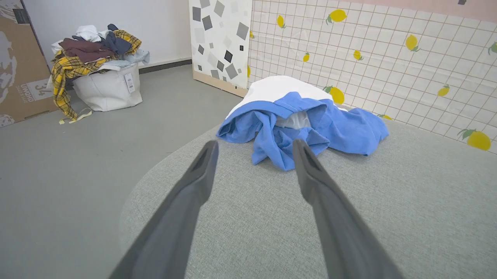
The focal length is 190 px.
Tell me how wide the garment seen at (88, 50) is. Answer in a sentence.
A grasp on the garment seen at (88, 50) requires a jaw opening of about 0.106 m.
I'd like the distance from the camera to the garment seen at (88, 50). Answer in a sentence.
The scene depth at the garment seen at (88, 50) is 0.954 m.
